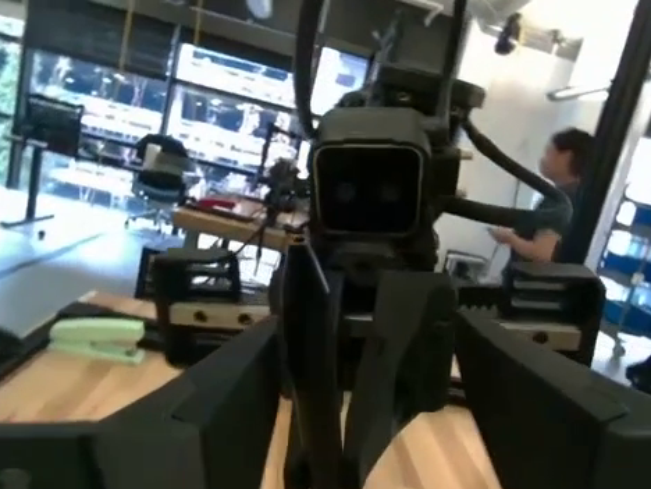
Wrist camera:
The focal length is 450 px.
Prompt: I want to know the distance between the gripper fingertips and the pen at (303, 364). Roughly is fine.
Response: 2 cm

